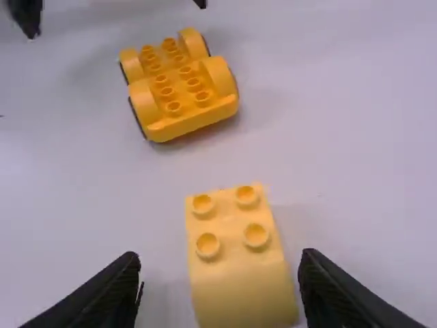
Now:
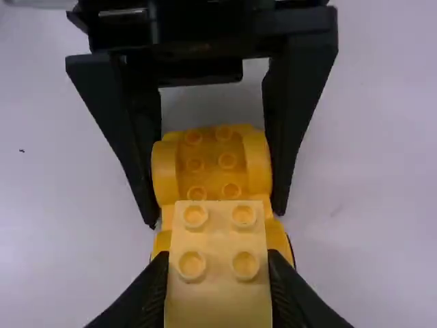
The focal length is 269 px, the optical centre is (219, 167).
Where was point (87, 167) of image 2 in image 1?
[50, 115]
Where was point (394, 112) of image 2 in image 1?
[271, 31]
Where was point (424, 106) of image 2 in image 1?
[290, 23]
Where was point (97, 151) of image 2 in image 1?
[58, 105]
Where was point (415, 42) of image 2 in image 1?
[279, 0]
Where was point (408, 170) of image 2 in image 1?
[286, 52]
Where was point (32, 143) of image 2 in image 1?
[4, 115]
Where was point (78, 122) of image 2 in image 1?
[41, 96]
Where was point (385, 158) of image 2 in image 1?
[269, 51]
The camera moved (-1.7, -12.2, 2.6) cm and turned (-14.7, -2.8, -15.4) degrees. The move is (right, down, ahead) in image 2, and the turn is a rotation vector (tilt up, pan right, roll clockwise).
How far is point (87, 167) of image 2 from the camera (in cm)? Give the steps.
In image 1: (50, 115)
Lens distortion: small
Without the rotation = (50, 115) rotated by (14.7, 2.8, 15.4) degrees = (81, -5)
Disparity in y = -5 - 167 = -172 px
Pixels from centre = -5 - 167 = -172 px
Depth = (focal length * move down - pixels from centre * move ahead) / disparity = (269 * (-12.2) - (-172) * 2.6) / (-172) = (-3281.8 - (-447.2)) / (-172) = -2834.6 / (-172) = 16.5 cm
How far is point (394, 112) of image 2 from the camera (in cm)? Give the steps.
In image 1: (271, 31)
Lens distortion: small
Without the rotation = (271, 31) rotated by (14.7, 2.8, 15.4) degrees = (347, -47)
Disparity in y = -47 - 112 = -159 px
Pixels from centre = -47 - 167 = -214 px
Depth = (focal length * move down - pixels from centre * move ahead) / disparity = (269 * (-12.2) - (-214) * 2.6) / (-159) = (-3281.8 - (-556.4)) / (-159) = -2725.4 / (-159) = 17.1 cm
